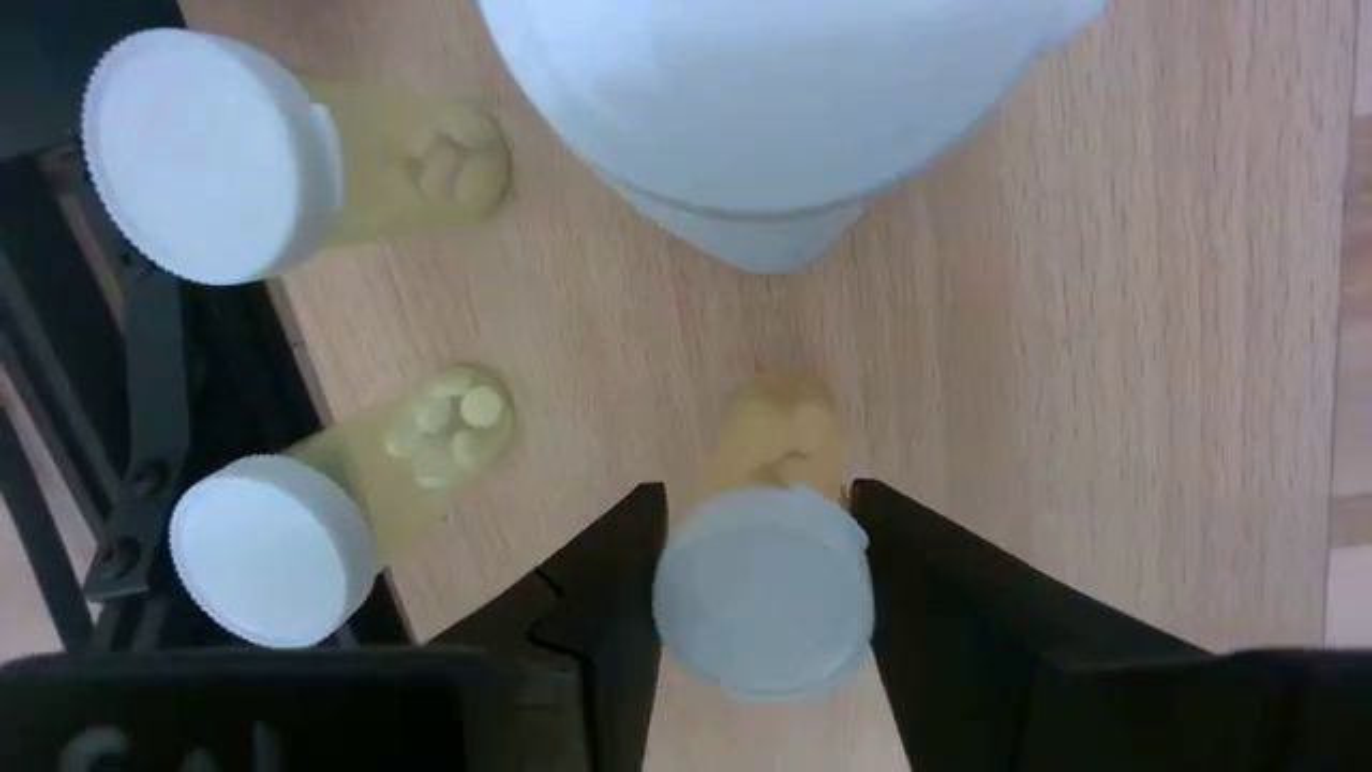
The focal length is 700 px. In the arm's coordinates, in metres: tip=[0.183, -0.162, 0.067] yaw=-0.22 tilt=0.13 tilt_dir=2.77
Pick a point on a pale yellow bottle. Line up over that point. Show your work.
Pale yellow bottle: at (764, 535)
Where the gripper would land: (757, 513)
Gap right in the image ≈ 0.001 m
Gap up in the image ≈ 0.013 m, after correcting for the viewing angle (in raw pixels, the point is below the landing spot)
Image right, in the arm's axes = (cos(yaw), sin(yaw)) = (cos(-0.22), sin(-0.22)) = (0.976, -0.218)
Image up, in the arm's axes = (-sin(yaw), cos(yaw)) = (0.218, 0.976)
Move = gap right × image right + gap up × image up = 0.001 × (0.976, -0.218) + 0.013 × (0.218, 0.976) = (0.004, 0.012) m
Target = tip + move = (0.183, -0.162) + (0.004, 0.012) = (0.187, -0.150) m
Distance to move = √(0.004² + 0.012²) = 0.013 m
Already lined up (within 0.02 m)? 0.013 < 0.02, so yes
